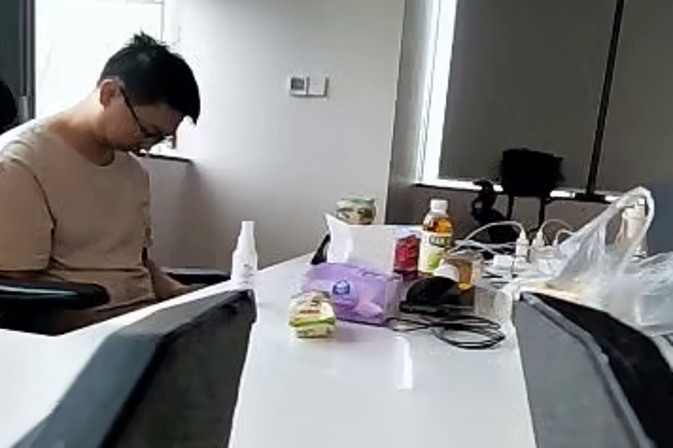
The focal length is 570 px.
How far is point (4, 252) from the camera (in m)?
1.13
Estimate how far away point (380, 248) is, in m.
0.82
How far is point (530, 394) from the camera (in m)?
0.10
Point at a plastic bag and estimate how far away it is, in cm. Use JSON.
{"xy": [651, 293], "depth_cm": 82.4}
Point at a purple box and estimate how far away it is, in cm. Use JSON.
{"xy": [362, 293], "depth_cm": 79.0}
